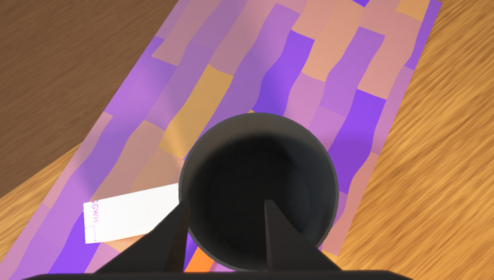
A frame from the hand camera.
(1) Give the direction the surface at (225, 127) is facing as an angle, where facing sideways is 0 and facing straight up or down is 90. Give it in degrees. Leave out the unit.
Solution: 0
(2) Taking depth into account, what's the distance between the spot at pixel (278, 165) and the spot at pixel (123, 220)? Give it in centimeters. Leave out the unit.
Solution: 14.8
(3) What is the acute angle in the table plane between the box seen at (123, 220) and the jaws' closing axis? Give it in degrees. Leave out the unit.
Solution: 11
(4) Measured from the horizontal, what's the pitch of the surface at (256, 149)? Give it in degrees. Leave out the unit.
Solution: 87
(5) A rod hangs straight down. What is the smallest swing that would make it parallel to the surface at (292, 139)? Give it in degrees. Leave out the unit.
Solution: 0
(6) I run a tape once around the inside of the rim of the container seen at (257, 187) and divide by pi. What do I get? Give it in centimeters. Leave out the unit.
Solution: 10.0
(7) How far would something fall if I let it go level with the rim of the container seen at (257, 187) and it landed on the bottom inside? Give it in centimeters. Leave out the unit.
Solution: 9.9
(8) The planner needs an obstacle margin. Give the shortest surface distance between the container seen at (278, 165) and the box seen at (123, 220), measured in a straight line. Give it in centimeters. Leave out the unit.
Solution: 1.3
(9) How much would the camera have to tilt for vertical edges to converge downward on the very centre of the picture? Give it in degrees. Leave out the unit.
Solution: 16
